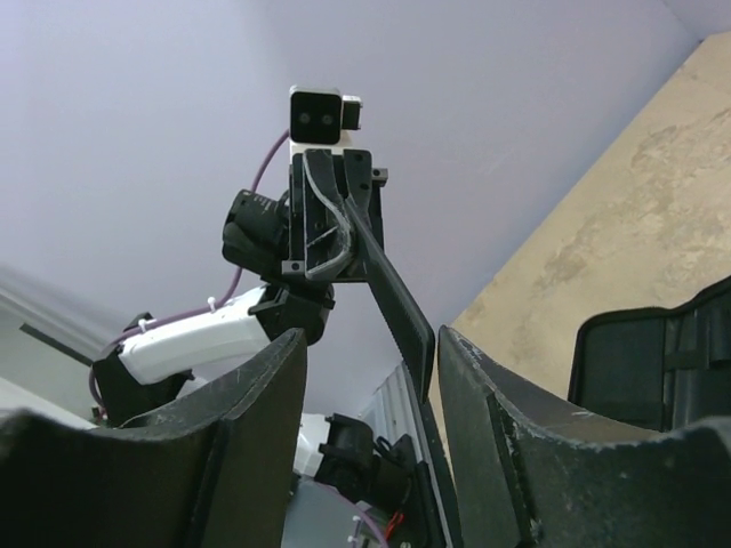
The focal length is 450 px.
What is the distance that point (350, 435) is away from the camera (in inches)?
22.99

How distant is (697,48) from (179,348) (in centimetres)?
85.0

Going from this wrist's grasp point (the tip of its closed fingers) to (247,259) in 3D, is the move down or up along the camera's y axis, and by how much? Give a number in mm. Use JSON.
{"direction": "up", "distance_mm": 38}

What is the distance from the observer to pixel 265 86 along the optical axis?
2.263 feet

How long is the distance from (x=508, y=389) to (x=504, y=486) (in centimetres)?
2.3

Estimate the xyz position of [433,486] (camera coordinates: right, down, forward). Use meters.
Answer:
(0.079, 0.276, 0.599)

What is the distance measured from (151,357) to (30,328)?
0.472 metres

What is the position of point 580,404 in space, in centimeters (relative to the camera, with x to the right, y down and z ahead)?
(20.6, 12.4, 44.7)

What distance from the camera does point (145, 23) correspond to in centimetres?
64.9

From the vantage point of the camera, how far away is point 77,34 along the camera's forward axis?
64.5 centimetres

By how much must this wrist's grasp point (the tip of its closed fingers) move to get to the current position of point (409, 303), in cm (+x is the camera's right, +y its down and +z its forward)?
(1.4, -1.0, 1.6)

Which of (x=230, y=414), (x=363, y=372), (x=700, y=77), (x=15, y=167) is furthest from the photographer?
(x=363, y=372)

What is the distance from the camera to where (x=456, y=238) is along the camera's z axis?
2.627 ft

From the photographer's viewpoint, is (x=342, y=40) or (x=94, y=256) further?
(x=94, y=256)

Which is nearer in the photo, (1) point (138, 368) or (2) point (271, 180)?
(1) point (138, 368)

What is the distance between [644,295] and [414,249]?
0.395 metres

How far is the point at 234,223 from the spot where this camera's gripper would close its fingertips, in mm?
294

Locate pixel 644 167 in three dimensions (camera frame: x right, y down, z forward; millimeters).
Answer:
(376, -159, 620)

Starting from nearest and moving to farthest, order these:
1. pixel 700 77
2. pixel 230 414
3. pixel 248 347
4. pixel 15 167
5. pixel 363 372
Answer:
pixel 230 414 < pixel 248 347 < pixel 700 77 < pixel 15 167 < pixel 363 372

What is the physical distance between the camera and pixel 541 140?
0.751 meters

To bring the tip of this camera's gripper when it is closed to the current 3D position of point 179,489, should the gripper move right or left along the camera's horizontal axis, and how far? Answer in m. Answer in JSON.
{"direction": "left", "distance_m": 0.023}

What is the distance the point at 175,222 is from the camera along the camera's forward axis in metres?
0.749

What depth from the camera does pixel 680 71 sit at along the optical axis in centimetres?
68.5

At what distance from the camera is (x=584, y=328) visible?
49.5 centimetres

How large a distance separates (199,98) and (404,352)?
66.8cm

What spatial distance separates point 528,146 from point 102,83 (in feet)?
2.227

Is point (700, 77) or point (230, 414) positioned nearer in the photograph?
point (230, 414)
